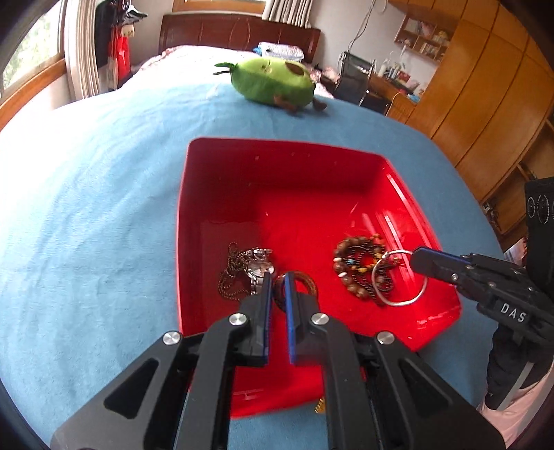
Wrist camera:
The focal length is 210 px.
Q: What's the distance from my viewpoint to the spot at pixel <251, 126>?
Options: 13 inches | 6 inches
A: 13 inches
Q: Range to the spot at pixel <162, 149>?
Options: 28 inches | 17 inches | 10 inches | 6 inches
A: 10 inches
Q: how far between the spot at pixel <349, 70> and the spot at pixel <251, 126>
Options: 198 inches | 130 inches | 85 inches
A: 85 inches
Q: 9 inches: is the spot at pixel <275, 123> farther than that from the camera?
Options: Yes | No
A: Yes
